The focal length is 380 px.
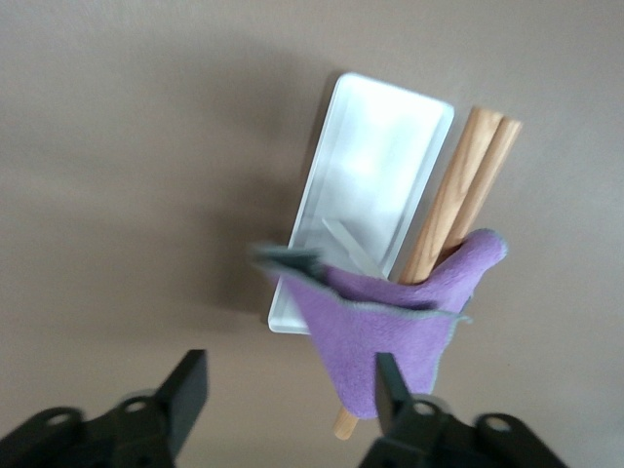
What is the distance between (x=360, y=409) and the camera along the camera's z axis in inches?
9.87

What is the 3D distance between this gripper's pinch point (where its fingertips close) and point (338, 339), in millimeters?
82

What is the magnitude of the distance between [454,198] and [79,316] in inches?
12.18

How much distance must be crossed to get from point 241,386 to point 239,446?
9.7cm

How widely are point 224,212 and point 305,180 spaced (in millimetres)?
72

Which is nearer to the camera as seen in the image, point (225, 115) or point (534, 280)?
point (225, 115)

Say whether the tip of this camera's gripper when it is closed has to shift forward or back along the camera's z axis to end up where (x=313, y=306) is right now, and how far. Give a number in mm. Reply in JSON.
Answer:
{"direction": "forward", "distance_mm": 84}

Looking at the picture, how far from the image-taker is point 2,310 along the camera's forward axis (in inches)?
11.66

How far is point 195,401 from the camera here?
141 millimetres

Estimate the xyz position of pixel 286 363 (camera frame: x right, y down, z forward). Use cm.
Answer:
(-3.1, 13.4, 40.5)

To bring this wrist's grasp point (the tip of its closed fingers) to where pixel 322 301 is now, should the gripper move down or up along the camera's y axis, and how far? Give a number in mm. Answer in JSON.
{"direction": "up", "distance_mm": 22}

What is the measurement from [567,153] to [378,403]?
1.202ft

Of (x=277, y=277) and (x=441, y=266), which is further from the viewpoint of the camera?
(x=277, y=277)

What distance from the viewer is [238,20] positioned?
0.253 m

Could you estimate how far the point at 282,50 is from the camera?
26.8cm

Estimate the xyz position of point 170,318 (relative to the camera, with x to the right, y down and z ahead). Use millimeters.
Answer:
(-131, 73, 341)

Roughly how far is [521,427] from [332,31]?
266mm

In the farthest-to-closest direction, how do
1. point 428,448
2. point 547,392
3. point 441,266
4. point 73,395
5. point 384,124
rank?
point 547,392, point 73,395, point 384,124, point 441,266, point 428,448

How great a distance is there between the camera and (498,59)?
316mm

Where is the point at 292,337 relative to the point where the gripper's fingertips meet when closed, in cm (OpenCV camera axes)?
(-1.3, 4.1, 22.8)

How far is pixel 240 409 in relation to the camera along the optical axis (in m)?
0.417

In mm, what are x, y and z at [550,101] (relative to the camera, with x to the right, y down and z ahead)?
(219, -127, 348)

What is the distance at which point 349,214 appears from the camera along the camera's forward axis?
33.9 centimetres

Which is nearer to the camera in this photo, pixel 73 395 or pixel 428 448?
pixel 428 448

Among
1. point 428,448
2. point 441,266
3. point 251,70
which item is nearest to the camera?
point 428,448

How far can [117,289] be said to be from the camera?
0.315 m

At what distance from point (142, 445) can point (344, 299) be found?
154 millimetres
